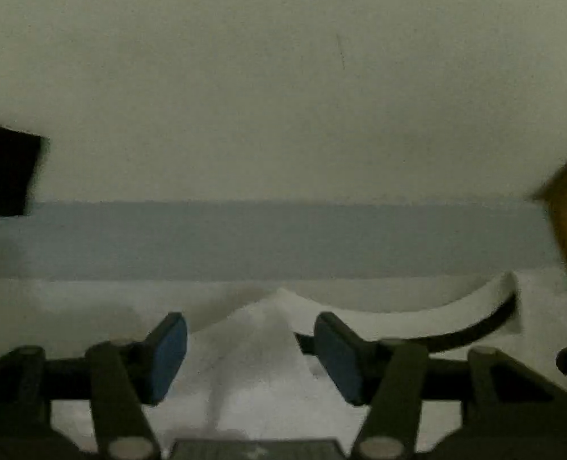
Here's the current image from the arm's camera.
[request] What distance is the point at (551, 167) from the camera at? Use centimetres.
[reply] 30.5 cm
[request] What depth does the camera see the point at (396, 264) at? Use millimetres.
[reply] 247 mm
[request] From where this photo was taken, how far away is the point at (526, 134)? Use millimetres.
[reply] 270 mm
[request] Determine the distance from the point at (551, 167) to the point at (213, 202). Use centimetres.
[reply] 27.9 cm
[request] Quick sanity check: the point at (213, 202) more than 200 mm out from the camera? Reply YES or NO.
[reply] YES
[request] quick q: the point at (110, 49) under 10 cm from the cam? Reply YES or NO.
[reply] NO
